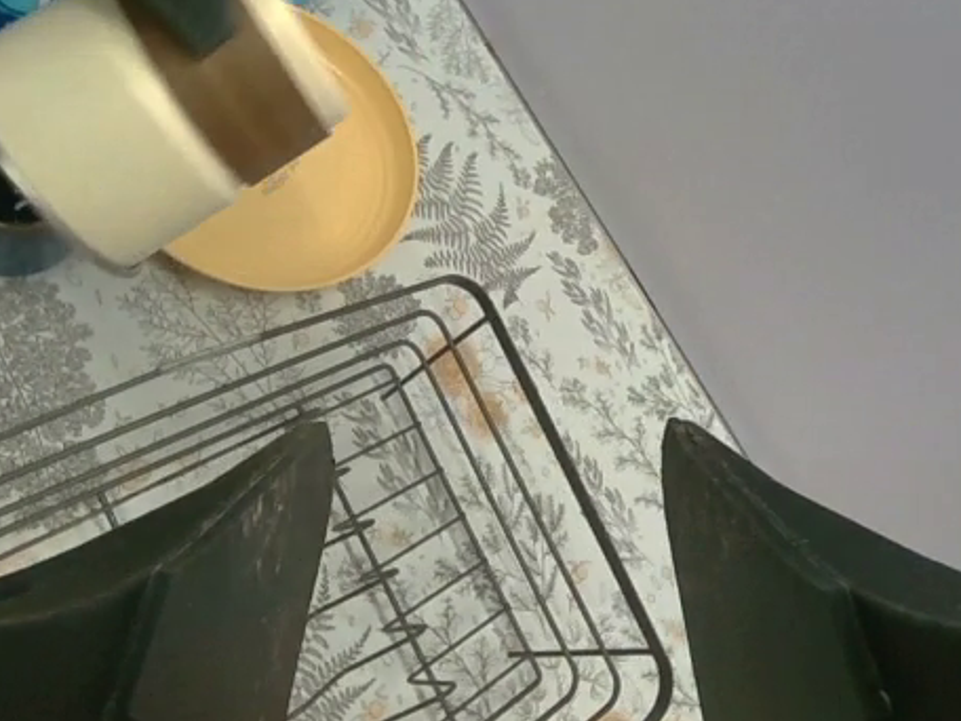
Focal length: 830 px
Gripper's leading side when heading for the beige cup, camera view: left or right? left
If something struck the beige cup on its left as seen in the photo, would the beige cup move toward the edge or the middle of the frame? the middle
